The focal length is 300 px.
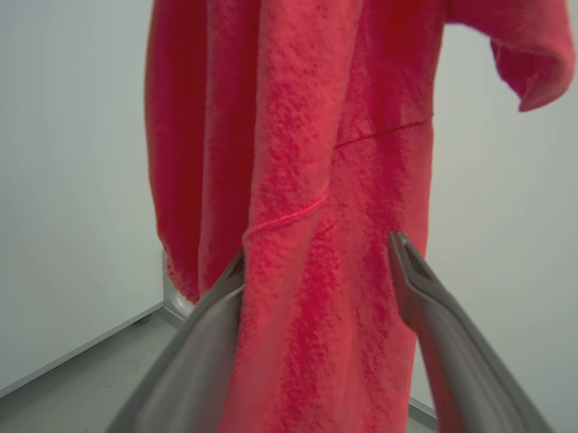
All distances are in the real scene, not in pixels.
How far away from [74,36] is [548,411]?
0.99m

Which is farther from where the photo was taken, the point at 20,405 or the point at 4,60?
the point at 20,405

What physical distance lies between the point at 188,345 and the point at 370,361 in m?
0.09

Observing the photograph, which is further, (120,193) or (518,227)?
(120,193)

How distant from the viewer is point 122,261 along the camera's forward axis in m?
0.64

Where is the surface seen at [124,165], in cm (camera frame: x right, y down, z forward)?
(-29.7, -9.2, 56.0)

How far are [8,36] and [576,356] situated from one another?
0.95 m

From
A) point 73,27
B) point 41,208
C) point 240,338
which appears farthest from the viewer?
point 41,208

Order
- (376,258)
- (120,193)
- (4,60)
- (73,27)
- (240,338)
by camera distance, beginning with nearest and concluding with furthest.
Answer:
1. (240,338)
2. (376,258)
3. (4,60)
4. (73,27)
5. (120,193)

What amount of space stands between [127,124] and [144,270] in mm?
328

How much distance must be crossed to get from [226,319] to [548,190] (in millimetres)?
542

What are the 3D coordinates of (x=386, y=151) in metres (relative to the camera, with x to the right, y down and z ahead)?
(0.039, -0.026, 0.115)

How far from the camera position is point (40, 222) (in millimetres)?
482

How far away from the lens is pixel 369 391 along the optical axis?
0.13m

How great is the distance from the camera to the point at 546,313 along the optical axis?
453 mm

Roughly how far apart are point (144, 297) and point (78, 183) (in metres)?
0.33

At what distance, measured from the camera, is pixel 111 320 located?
2.189ft

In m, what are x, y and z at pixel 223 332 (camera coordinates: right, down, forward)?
(-0.016, 0.029, 0.074)

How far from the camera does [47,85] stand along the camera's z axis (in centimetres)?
42.1

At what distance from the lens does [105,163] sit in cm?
53.0

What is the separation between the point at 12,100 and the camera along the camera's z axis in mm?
397

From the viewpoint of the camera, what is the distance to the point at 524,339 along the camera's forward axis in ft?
1.58
